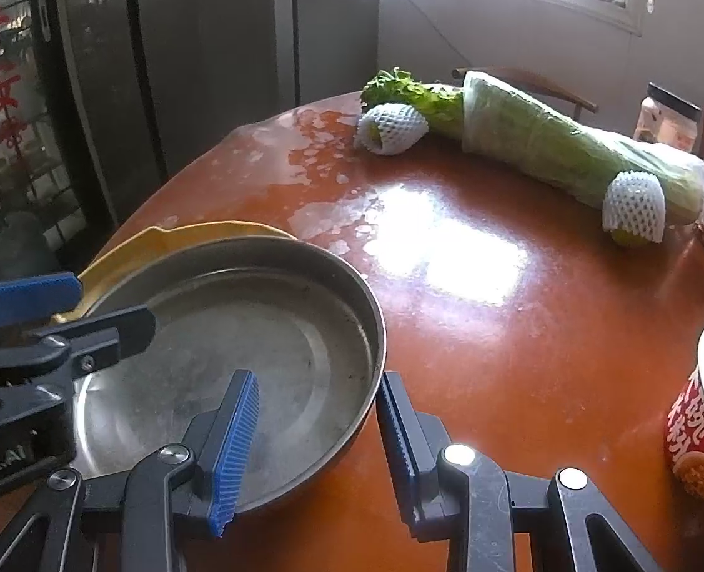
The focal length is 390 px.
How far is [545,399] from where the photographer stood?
181mm

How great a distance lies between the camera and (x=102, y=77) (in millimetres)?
950

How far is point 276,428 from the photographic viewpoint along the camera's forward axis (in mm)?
125

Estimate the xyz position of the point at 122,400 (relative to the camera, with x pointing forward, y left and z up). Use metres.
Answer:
(0.131, 0.092, -0.047)

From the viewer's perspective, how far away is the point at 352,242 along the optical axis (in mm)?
268

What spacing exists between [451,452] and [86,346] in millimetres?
106

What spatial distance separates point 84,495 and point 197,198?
284 mm

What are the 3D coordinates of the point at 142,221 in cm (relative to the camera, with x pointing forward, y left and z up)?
(27.7, 16.9, 5.2)

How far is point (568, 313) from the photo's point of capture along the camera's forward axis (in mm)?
228

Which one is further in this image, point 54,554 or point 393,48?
point 393,48

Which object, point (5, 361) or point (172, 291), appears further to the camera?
point (172, 291)

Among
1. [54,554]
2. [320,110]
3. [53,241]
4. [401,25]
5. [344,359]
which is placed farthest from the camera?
[53,241]

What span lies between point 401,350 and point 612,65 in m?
1.358

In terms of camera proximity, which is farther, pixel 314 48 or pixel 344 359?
pixel 314 48

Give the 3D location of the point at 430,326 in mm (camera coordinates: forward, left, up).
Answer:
(215, -44, -23)

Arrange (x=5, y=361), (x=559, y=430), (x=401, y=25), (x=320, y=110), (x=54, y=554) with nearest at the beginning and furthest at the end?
(x=54, y=554), (x=5, y=361), (x=559, y=430), (x=320, y=110), (x=401, y=25)

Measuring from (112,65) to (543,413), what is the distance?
4.451 feet

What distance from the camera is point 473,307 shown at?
0.747 feet

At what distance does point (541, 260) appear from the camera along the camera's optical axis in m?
0.267

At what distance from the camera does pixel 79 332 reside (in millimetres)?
100

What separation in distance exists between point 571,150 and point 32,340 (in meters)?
0.398

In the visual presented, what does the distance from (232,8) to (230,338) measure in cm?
84.7

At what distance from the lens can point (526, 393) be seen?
184 millimetres
